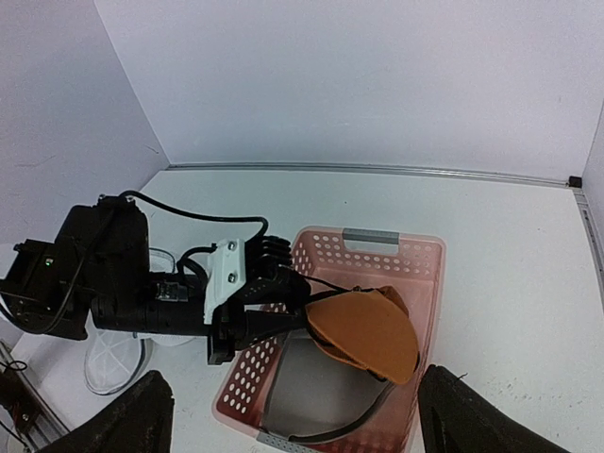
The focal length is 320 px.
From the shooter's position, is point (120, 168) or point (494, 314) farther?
point (120, 168)

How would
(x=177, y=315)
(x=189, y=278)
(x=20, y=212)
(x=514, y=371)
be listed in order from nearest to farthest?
(x=177, y=315) < (x=189, y=278) < (x=514, y=371) < (x=20, y=212)

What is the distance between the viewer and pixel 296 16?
1.778ft

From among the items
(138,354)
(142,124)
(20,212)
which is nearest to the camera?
(138,354)

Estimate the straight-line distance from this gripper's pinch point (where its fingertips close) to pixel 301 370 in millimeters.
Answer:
264

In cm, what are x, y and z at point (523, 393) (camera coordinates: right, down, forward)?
(27.3, 19.9, 28.7)

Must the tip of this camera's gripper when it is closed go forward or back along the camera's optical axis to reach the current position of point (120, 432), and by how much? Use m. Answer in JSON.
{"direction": "back", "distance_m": 0.033}

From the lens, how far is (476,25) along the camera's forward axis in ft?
1.38

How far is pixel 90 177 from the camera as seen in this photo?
2.516ft

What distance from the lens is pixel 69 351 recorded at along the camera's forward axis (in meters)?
0.51

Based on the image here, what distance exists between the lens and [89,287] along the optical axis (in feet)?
0.71

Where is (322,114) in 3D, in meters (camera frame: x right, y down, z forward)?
(0.058, -0.248, 0.683)

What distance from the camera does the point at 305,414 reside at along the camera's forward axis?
0.30 meters

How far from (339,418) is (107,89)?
0.96 metres

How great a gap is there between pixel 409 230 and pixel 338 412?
0.33 metres

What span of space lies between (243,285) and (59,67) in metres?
0.84

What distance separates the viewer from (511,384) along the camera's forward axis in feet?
0.99

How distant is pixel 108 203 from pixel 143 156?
32.32 inches

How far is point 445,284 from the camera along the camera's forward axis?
43.2cm

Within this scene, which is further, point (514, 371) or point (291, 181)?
point (291, 181)

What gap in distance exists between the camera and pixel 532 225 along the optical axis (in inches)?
17.92

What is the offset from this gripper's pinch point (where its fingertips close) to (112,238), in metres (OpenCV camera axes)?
(-0.127, -0.044, 0.106)

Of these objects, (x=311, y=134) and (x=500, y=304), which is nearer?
(x=500, y=304)

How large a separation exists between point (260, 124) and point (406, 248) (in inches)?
19.97

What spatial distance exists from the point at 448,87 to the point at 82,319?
654mm

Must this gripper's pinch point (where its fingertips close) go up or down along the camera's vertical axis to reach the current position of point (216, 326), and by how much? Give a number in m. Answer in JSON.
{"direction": "down", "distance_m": 0.031}

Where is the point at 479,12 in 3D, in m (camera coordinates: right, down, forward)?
(0.311, -0.362, 0.402)
